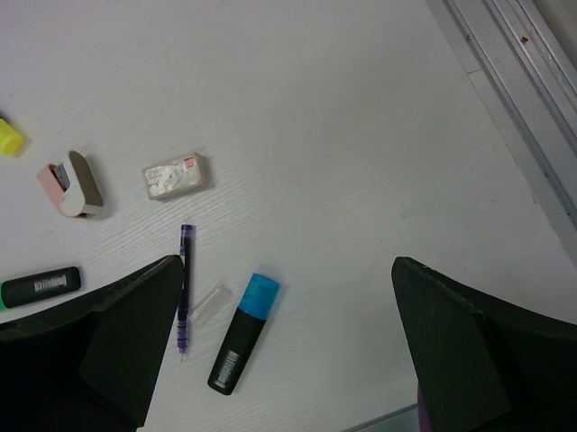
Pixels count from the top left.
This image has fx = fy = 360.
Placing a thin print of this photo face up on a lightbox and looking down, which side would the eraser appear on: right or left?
left

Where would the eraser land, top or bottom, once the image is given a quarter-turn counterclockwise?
bottom

